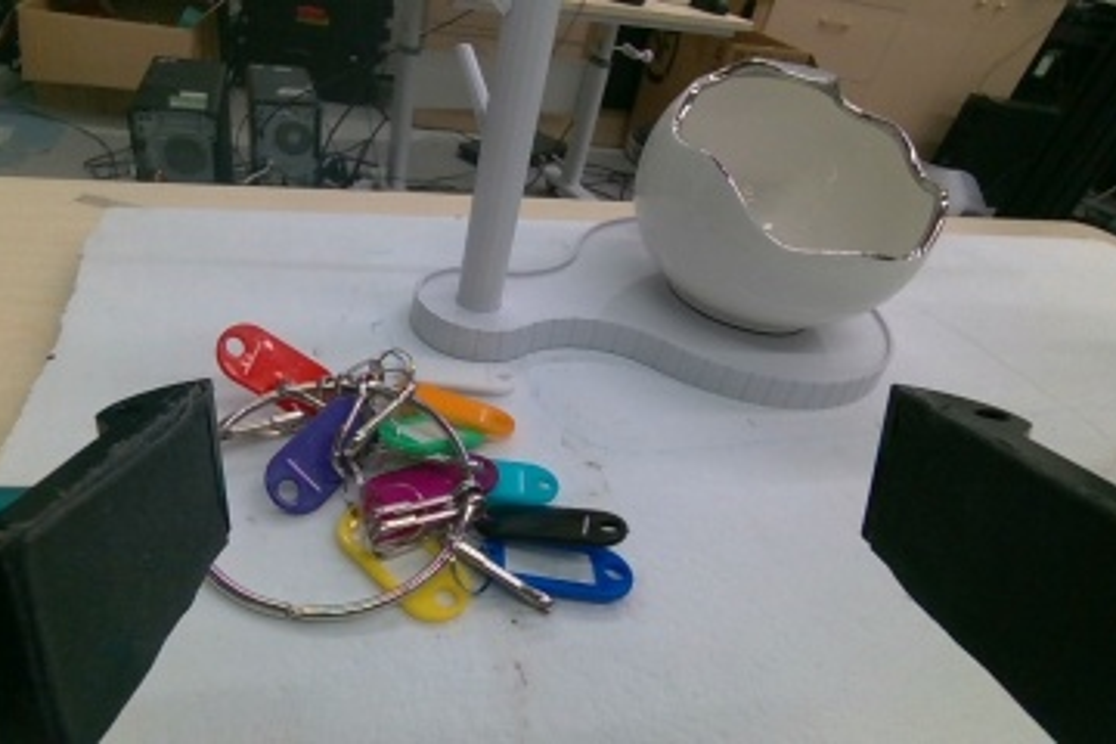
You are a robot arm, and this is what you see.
The white egg-shaped bowl at <788, 199> width? No need to be exact.
5 in wide.
Camera distance of the white egg-shaped bowl at <788, 199>? No need to be exact.
Maybe 14 in.
